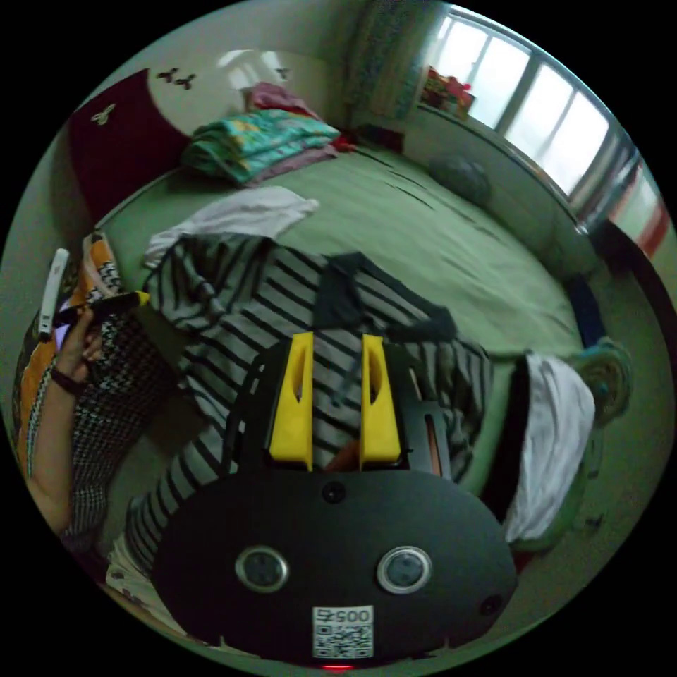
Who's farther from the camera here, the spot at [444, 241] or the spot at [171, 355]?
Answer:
spot at [444, 241]
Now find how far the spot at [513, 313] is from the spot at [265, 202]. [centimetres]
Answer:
80.2
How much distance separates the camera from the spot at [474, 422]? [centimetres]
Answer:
31.5
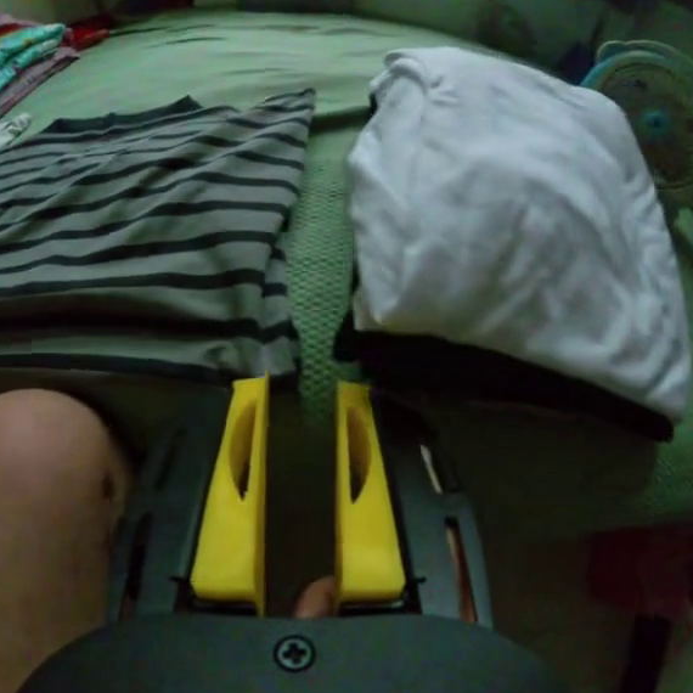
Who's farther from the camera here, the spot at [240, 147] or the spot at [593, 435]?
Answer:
spot at [240, 147]
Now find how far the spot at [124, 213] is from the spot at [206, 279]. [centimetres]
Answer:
13.1
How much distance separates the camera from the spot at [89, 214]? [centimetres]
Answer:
27.5
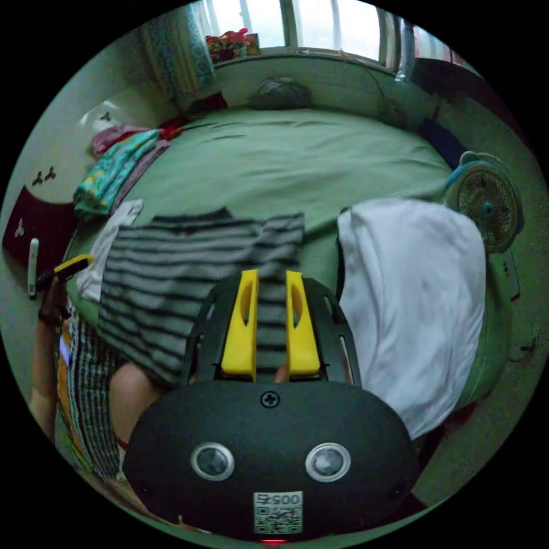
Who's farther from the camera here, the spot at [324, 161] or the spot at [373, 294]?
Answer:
spot at [324, 161]
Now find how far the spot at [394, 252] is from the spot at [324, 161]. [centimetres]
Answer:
44.6
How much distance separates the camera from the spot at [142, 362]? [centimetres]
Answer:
27.1
